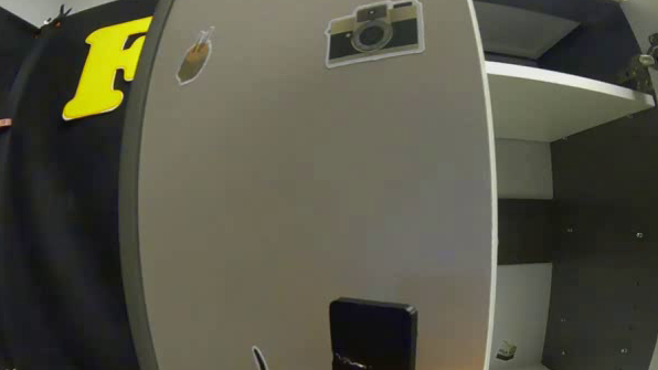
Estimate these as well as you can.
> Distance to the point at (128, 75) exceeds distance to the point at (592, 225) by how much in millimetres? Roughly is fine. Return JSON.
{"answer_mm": 321}
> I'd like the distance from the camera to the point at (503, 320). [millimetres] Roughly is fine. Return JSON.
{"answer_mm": 521}
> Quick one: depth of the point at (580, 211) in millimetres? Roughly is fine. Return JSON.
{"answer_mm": 445}
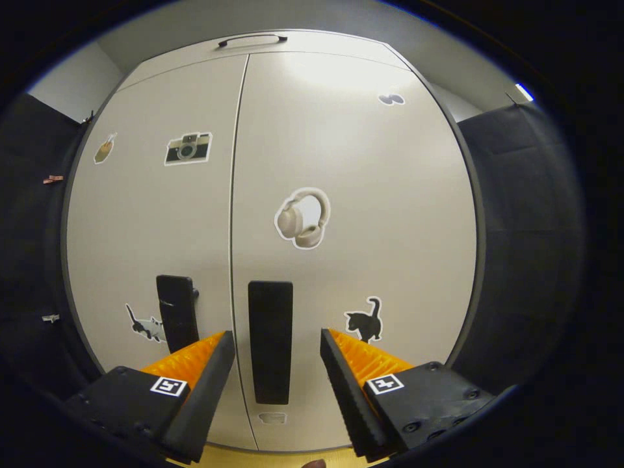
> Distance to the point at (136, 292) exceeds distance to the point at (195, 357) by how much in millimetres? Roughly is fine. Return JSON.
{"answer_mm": 66}
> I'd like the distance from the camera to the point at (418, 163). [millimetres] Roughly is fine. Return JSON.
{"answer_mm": 198}
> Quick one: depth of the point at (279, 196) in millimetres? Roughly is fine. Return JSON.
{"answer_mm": 179}
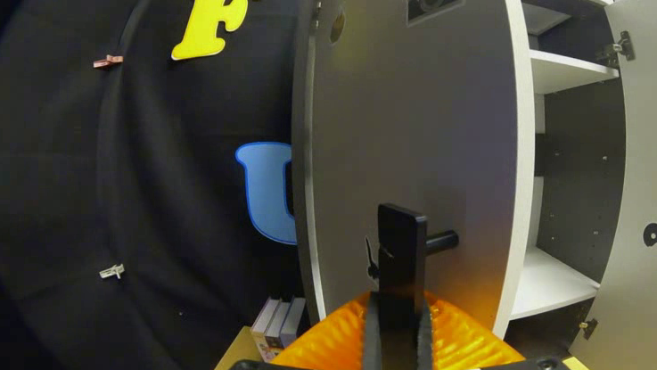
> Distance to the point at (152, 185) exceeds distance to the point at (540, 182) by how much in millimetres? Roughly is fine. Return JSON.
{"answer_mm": 198}
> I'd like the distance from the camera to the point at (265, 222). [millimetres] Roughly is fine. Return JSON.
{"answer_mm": 801}
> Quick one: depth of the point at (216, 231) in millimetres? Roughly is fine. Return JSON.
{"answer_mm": 811}
